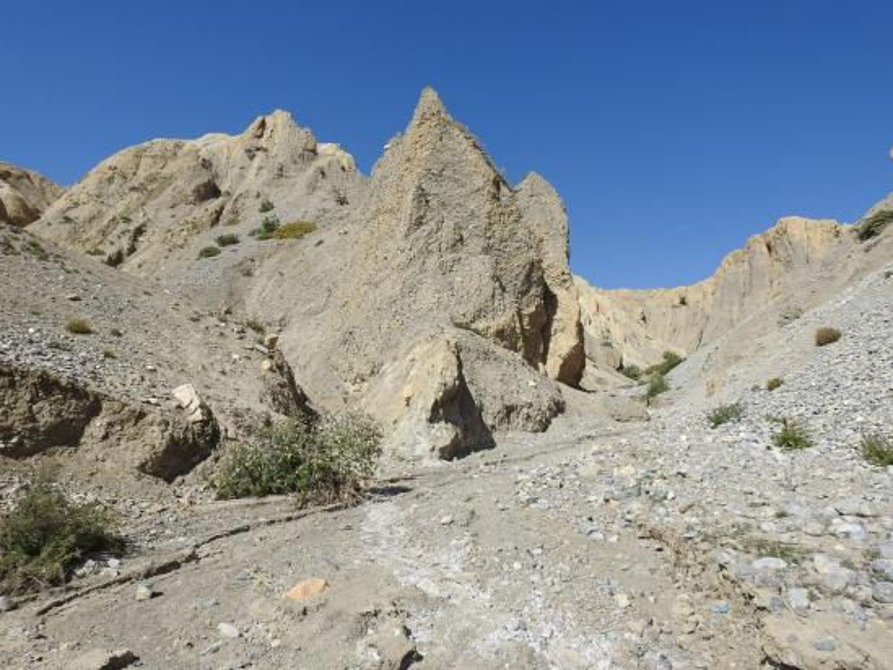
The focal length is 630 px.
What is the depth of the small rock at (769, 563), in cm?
589.8
